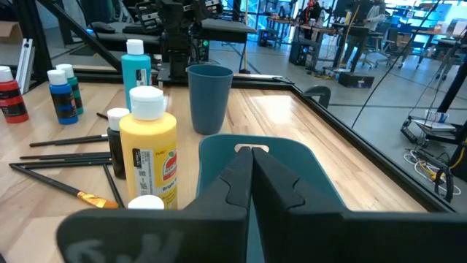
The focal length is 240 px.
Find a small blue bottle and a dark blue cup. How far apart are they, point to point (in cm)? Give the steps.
Small blue bottle: at (60, 88), depth: about 42.4 cm
Dark blue cup: at (209, 77), depth: about 40.3 cm
Gap across the image: about 27.3 cm
Depth gap = 42.4 - 40.3 = 2.1 cm
Straight-line distance = sqrt(gap across the image^2 + depth gap^2) = sqrt(27.3^2 + 2.1^2) = 27.4 cm
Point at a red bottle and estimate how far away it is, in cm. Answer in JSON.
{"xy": [12, 103], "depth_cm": 42.5}
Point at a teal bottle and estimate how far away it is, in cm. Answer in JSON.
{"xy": [63, 66], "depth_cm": 44.6}
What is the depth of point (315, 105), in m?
0.649
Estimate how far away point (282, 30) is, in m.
5.567
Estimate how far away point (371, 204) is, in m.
0.345
